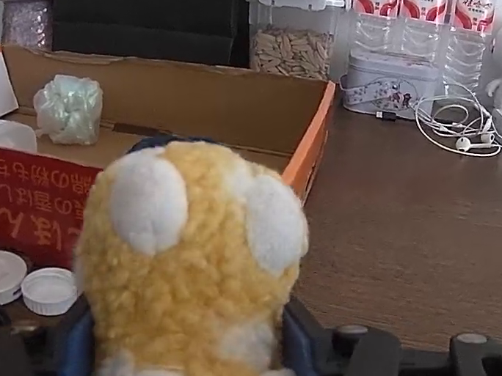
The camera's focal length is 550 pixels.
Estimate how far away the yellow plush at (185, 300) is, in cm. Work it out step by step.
Physical size ≈ 4.1 cm
Edge pixels: (89, 302), (287, 298)
Apparent size = √((287 − 89)² + (302 − 298)²) = 198 px
Distance = focal length × physical size / apparent size = 550 × 4.1 / 198 = 11.4 cm
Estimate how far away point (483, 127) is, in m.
0.53
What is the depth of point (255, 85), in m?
0.44
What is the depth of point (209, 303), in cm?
10.5
